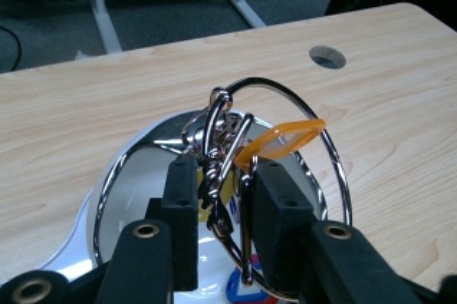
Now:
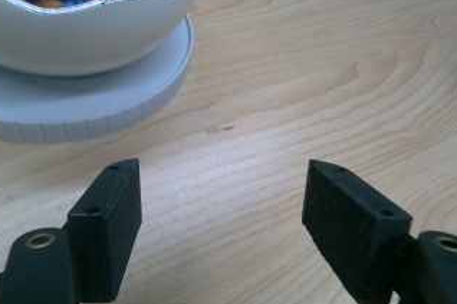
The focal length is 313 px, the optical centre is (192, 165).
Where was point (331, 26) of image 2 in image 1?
[408, 194]
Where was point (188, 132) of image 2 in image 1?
out of view
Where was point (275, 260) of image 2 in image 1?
out of view
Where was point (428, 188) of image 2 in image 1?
out of view
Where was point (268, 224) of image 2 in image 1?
out of view
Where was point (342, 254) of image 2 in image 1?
on the gripper
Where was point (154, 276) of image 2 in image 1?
out of view
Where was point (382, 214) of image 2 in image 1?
on the gripper
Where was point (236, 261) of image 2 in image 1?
out of view
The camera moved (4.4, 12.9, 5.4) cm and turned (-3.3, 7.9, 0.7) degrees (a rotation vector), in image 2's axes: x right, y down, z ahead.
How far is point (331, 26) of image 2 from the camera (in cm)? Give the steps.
In image 1: (408, 194)
Lens distortion: small
Without the rotation = (408, 194) rotated by (3.3, -7.9, -0.7) degrees = (349, 172)
Disparity in y = 172 - 26 = 146 px
Pixels from centre = 172 - 165 = 7 px
Depth = (focal length * move down - pixels from centre * move ahead) / disparity = (313 * 12.9 - 7 * 5.4) / 146 = (4037.7 - 37.8) / 146 = 3999.9 / 146 = 27.4 cm
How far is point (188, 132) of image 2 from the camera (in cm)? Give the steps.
In image 1: out of view, so can't triangulate
Estimated depth ~ 17.6 cm
